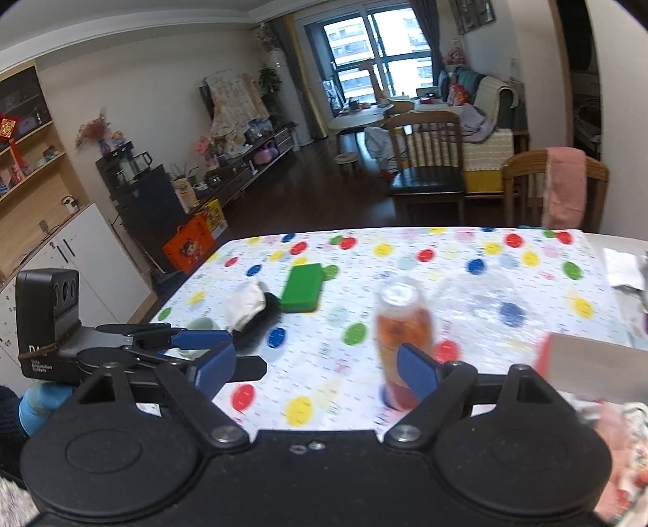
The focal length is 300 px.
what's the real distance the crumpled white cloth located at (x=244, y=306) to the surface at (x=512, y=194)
881 mm.
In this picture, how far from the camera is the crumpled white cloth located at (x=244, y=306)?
524 mm.
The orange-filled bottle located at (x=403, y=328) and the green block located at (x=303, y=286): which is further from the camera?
The green block.
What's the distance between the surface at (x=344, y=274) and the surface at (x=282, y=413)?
300 mm.
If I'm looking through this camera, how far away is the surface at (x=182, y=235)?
2344 mm.
